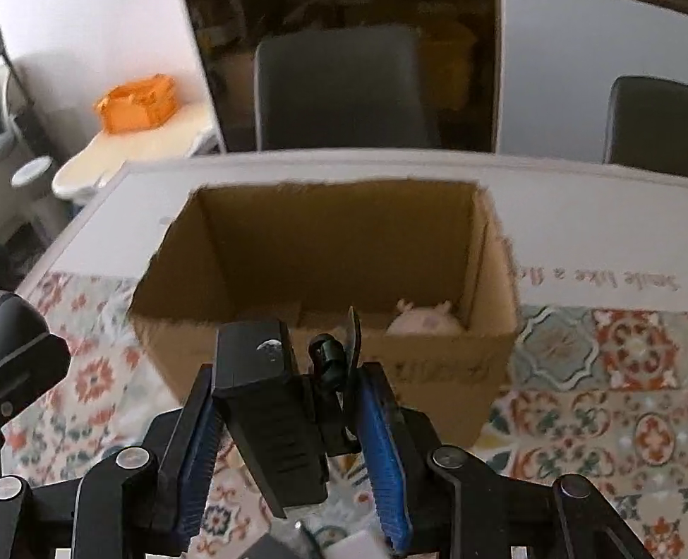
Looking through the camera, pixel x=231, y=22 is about 1058 mm away.
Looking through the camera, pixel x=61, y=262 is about 537 mm away.
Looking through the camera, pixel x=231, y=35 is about 1088 mm away.
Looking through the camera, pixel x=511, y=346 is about 216 mm away.
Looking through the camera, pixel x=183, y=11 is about 992 mm away.
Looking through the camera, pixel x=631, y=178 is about 556 mm away.
